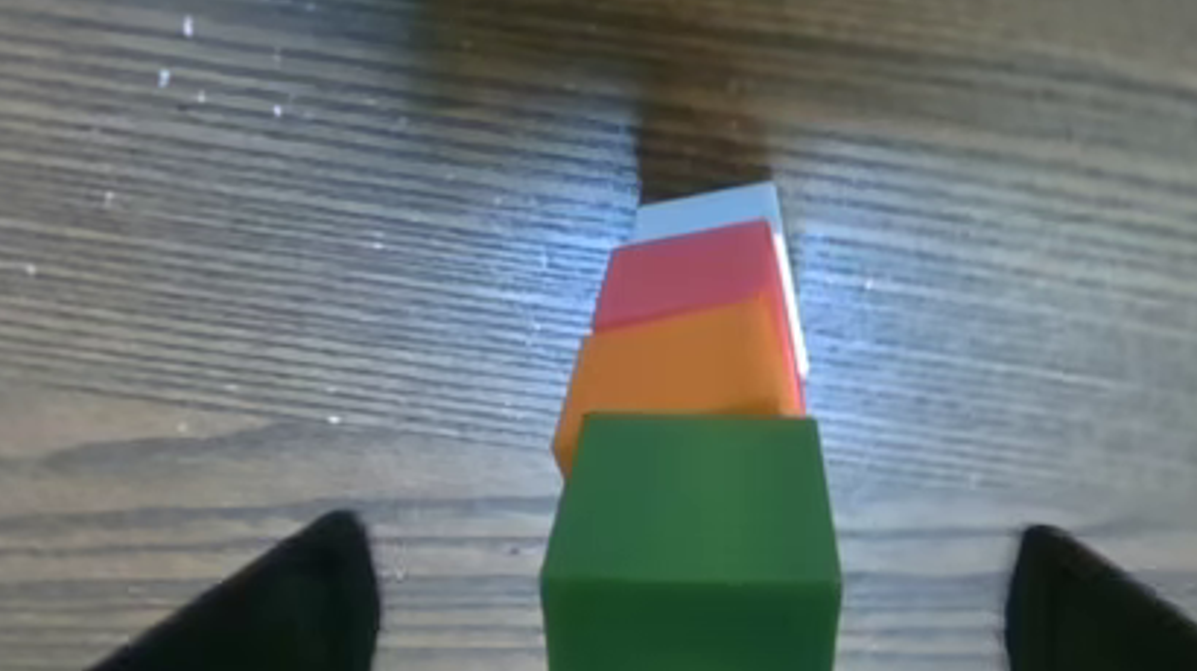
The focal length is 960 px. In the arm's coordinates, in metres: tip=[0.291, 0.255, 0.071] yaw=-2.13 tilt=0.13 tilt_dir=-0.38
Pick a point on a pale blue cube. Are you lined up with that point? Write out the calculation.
Pale blue cube: pixel (710, 208)
Where the gripper would land: (687, 571)
Error right in the picture ≈ 0.001 m
Error up in the picture ≈ 0.016 m
Picture right, in the arm's axes = (cos(yaw), sin(yaw)) = (cos(-2.13), sin(-2.13)) = (-0.531, -0.848)
Picture up, in the arm's axes = (-sin(yaw), cos(yaw)) = (0.848, -0.531)
Move = error right × picture right + error up × picture up = 0.001 × (-0.531, -0.848) + 0.016 × (0.848, -0.531) = (0.013, -0.009) m
New position = tip + move = (0.291, 0.255) + (0.013, -0.009) = (0.304, 0.246) m
Length of the move = √(0.013² + (-0.009)²) = 0.016 m
Lined up (within 0.02 m)? 0.016 < 0.02, so yes
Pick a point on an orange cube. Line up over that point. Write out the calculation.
Orange cube: pixel (675, 374)
Where the gripper would land: (687, 571)
Error right in the picture ≈ -0.003 m
Error up in the picture ≈ 0.014 m
Picture right, in the arm's axes = (cos(yaw), sin(yaw)) = (cos(-2.13), sin(-2.13)) = (-0.531, -0.848)
Picture up, in the arm's axes = (-sin(yaw), cos(yaw)) = (0.848, -0.531)
Move = error right × picture right + error up × picture up = -0.003 × (-0.531, -0.848) + 0.014 × (0.848, -0.531) = (0.013, -0.005) m
New position = tip + move = (0.291, 0.255) + (0.013, -0.005) = (0.304, 0.250) m
Length of the move = √(0.013² + (-0.005)²) = 0.014 m
Lined up to begin with (within 0.02 m)? 0.014 < 0.02, so yes
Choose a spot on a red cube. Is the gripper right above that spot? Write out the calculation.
Red cube: pixel (696, 281)
Where the gripper would land: (687, 571)
Error right in the picture ≈ -0.001 m
Error up in the picture ≈ 0.016 m
Picture right, in the arm's axes = (cos(yaw), sin(yaw)) = (cos(-2.13), sin(-2.13)) = (-0.531, -0.848)
Picture up, in the arm's axes = (-sin(yaw), cos(yaw)) = (0.848, -0.531)
Move = error right × picture right + error up × picture up = -0.001 × (-0.531, -0.848) + 0.016 × (0.848, -0.531) = (0.014, -0.008) m
New position = tip + move = (0.291, 0.255) + (0.014, -0.008) = (0.305, 0.247) m
Length of the move = √(0.014² + (-0.008)²) = 0.016 m
Lined up (within 0.02 m)? 0.016 < 0.02, so yes
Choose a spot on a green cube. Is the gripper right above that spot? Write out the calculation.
Green cube: pixel (696, 590)
Where the gripper would land: (687, 571)
Error right in the picture ≈ 0.001 m
Error up in the picture ≈ 0.010 m
Picture right, in the arm's axes = (cos(yaw), sin(yaw)) = (cos(-2.13), sin(-2.13)) = (-0.531, -0.848)
Picture up, in the arm's axes = (-sin(yaw), cos(yaw)) = (0.848, -0.531)
Move = error right × picture right + error up × picture up = 0.001 × (-0.531, -0.848) + 0.010 × (0.848, -0.531) = (0.008, -0.006) m
New position = tip + move = (0.291, 0.255) + (0.008, -0.006) = (0.299, 0.249) m
Length of the move = √(0.008² + (-0.006)²) = 0.010 m
Lined up (within 0.02 m)? 0.010 < 0.02, so yes
